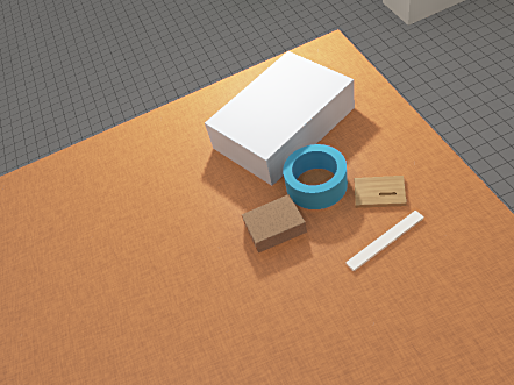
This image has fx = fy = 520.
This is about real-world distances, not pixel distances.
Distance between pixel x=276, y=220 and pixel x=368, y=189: 0.168 m
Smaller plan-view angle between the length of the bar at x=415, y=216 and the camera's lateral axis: 37 deg
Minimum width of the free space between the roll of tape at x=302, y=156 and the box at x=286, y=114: 0.009 m
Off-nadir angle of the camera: 39 deg
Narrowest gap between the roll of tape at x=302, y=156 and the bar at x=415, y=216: 0.100 m
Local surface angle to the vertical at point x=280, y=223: 89 deg
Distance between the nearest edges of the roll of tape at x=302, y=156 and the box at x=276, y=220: 0.006 m
